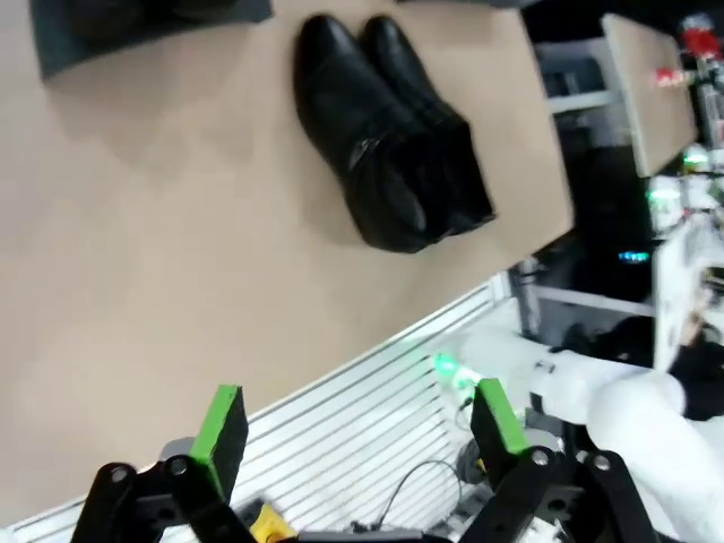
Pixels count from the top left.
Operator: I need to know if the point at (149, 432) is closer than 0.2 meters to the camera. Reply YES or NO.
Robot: NO
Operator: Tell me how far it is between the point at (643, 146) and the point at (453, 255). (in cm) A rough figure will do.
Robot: 117 centimeters
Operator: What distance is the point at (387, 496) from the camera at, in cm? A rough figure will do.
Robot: 69 centimeters
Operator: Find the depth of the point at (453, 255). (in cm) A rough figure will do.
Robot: 53 centimeters
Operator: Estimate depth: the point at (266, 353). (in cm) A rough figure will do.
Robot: 41 centimeters
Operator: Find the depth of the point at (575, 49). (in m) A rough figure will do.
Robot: 1.64 meters
